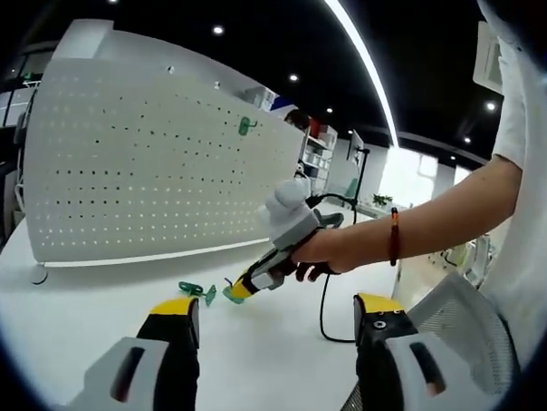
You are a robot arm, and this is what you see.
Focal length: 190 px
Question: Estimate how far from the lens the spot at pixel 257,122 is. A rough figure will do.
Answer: 0.4 m

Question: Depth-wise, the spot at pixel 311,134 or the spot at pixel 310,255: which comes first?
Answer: the spot at pixel 310,255

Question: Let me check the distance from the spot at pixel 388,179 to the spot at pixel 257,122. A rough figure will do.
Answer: 5.4 m

